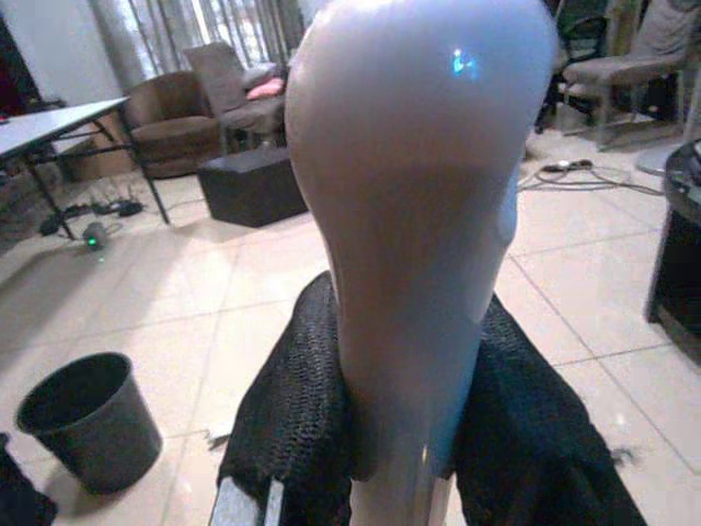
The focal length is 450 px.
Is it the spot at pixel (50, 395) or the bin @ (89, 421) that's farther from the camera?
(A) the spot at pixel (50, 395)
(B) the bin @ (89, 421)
A
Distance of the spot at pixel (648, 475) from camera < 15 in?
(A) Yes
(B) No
B
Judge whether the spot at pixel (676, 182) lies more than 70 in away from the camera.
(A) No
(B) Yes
A
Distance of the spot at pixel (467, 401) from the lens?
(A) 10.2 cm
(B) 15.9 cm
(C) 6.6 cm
C
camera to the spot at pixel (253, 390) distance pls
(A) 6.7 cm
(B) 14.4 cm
A
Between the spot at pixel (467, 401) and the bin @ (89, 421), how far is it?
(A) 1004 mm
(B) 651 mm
A
